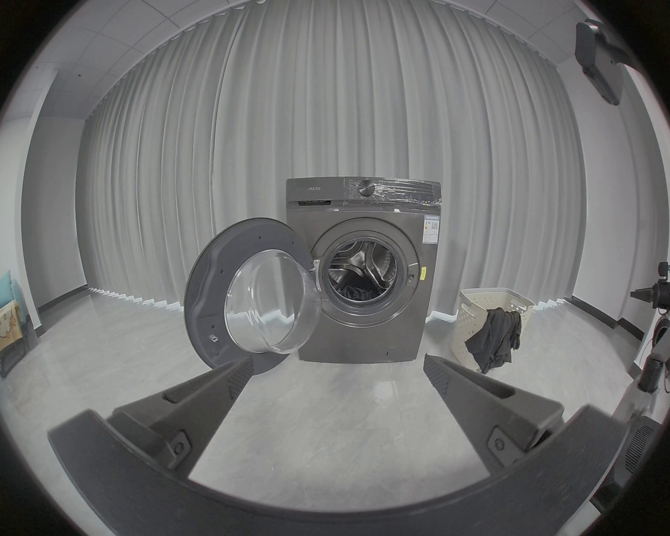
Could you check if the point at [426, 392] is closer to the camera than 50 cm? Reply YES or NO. NO
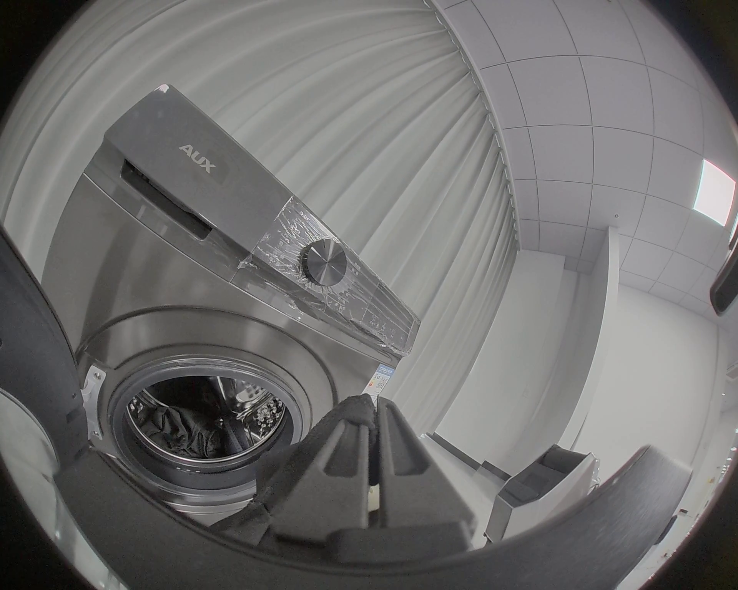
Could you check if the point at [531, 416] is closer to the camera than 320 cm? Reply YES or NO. YES
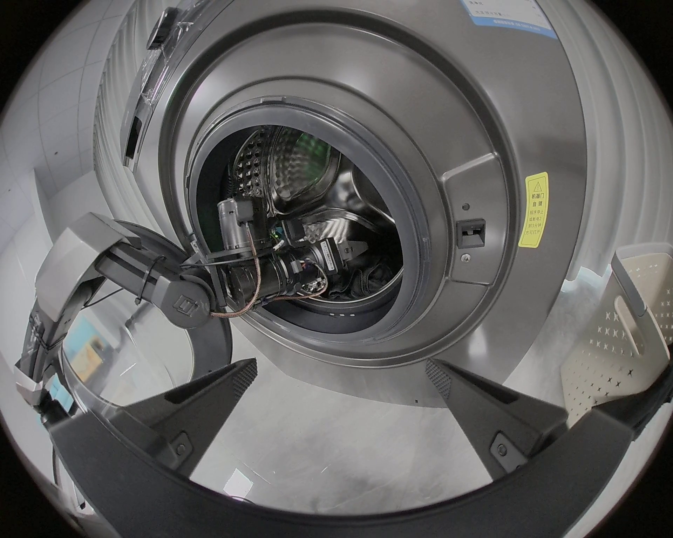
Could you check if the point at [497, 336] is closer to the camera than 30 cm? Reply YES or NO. YES
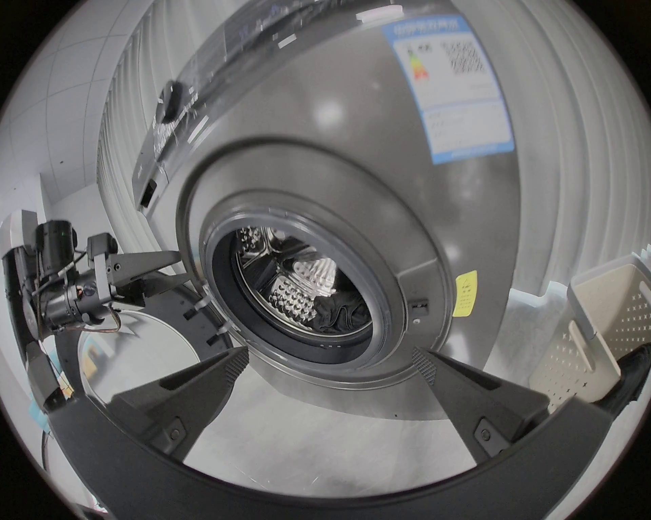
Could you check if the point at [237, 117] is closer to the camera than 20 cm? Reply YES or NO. YES
